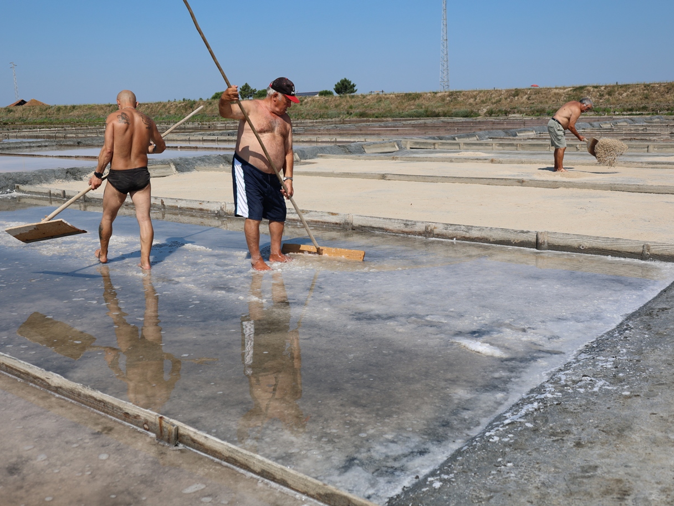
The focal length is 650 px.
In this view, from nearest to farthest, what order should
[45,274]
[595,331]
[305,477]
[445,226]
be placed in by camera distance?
[305,477]
[595,331]
[45,274]
[445,226]

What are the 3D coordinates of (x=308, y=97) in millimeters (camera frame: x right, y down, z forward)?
(-2991, -16233, 68570)

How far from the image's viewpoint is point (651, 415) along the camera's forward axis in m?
2.67

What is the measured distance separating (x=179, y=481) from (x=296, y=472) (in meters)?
0.43

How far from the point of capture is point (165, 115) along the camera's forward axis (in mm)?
67357

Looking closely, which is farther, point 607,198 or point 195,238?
point 607,198

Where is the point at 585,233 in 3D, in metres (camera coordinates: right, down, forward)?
(2.40, -0.18, 6.32)

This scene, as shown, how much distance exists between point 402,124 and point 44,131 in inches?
715

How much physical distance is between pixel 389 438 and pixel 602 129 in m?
23.9

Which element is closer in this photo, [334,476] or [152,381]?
[334,476]

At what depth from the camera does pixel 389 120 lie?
129 feet

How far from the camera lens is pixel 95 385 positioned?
314cm

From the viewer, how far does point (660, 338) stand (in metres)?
3.59

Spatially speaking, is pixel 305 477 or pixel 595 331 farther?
pixel 595 331

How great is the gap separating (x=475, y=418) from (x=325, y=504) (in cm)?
85

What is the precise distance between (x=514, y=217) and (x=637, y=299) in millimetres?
3026

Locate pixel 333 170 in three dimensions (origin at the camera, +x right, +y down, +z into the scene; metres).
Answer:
(-0.07, -1.64, 13.05)

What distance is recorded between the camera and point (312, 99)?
218 ft

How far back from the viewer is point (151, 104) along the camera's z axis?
246 ft

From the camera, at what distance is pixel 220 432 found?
2.64m

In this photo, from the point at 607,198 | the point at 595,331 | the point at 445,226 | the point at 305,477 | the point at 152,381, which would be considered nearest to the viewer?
the point at 305,477

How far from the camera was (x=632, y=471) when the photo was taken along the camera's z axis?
2253 millimetres

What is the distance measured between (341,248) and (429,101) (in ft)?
186
